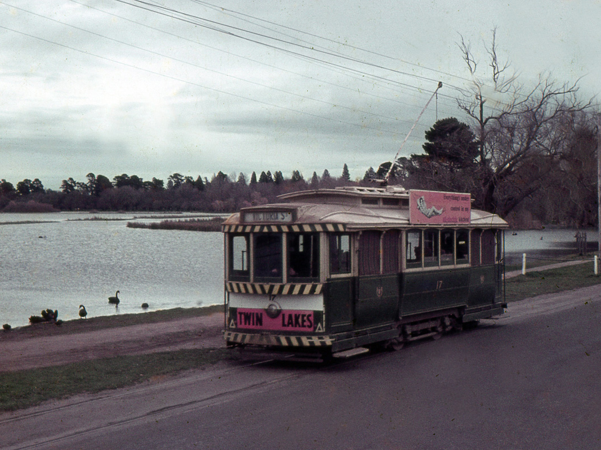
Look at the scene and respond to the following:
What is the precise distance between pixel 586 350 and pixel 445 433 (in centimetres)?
650

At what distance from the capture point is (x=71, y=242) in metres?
74.0

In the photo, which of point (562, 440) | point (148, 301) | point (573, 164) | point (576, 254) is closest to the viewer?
point (562, 440)

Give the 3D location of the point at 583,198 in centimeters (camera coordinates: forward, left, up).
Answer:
(4787, -2158, 199)

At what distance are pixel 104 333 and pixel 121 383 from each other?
21.6ft

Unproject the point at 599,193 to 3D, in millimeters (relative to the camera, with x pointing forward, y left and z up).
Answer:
(30391, -14461, 1511)

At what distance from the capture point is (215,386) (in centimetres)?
1031

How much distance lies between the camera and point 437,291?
47.5 feet

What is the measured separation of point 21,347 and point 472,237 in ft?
37.2

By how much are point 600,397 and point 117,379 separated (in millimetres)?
7699

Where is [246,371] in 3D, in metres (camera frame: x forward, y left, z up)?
(11.55, 1.00, -2.71)

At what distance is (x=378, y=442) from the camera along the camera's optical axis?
7.23m

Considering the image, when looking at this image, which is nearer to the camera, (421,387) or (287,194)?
(421,387)

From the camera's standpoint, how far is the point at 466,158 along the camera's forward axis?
36.6 meters

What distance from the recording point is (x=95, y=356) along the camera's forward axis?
1341 cm

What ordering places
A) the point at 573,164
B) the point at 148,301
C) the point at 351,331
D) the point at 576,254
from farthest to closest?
the point at 576,254
the point at 573,164
the point at 148,301
the point at 351,331

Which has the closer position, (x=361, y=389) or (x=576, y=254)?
(x=361, y=389)

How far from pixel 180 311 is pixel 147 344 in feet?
22.2

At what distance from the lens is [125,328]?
58.0ft

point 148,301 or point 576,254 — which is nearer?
point 148,301

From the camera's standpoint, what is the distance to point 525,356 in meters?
12.2

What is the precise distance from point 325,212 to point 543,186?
27218 millimetres

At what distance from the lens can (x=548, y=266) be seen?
37503mm
